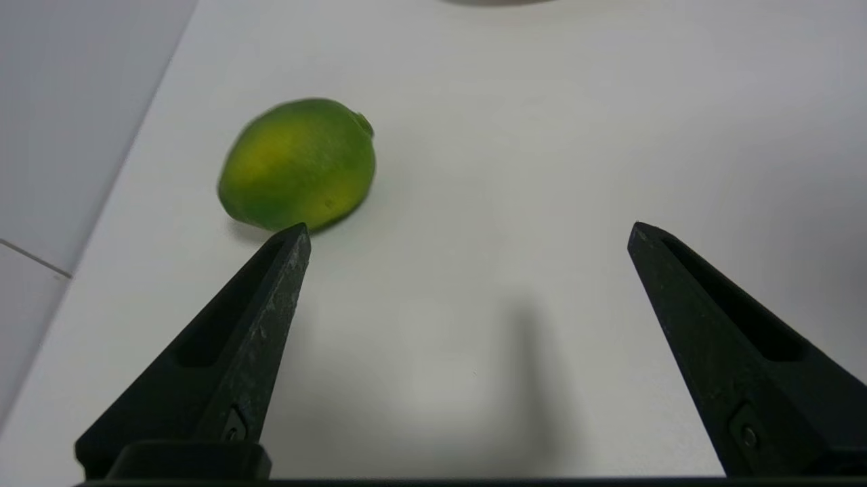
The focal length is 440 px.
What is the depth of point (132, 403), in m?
0.066
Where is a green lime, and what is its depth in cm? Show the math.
Position in the image: (297, 164)
Opposite edges: (223, 165), (375, 165)
Size in the image = 375 - 223 = 152 px
True size ≈ 7.8 cm
Depth = focal length · true size / size in the image = 440 · 7.8 / 152 = 22.6 cm
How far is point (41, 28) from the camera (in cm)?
30.0
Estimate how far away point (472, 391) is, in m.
0.186
